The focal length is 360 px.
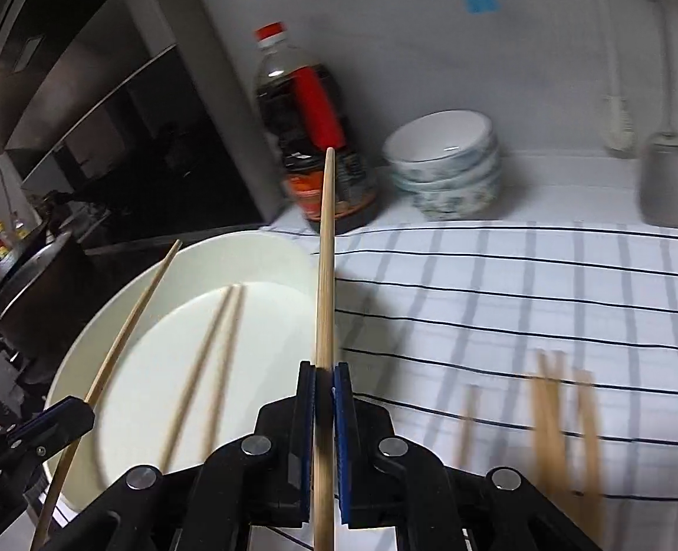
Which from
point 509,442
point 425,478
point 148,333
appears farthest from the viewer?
point 148,333

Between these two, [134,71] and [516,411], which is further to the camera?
[134,71]

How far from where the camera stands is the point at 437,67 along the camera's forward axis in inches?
13.99

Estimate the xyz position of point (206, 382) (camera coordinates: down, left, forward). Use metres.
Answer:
(0.090, 0.112, 0.284)

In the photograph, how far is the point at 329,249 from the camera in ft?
0.524

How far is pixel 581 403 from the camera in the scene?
7.52 inches

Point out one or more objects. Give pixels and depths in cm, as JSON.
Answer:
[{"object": "dark sauce bottle", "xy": [314, 126], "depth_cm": 36.4}, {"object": "checked cloth", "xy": [556, 303], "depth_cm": 25.7}]

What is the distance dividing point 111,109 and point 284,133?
1.081 ft

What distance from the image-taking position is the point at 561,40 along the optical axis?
0.269m

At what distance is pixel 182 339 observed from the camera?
34.2 cm

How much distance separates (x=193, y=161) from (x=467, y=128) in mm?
371

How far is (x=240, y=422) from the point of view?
24.3 cm

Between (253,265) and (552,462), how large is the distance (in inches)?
12.18

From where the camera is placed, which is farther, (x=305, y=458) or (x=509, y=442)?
(x=509, y=442)

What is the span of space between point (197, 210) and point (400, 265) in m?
0.366

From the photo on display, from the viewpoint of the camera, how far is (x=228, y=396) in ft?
0.873

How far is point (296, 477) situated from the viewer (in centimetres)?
6.9

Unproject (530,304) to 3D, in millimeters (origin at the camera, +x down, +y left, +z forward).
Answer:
(22, -157, 267)
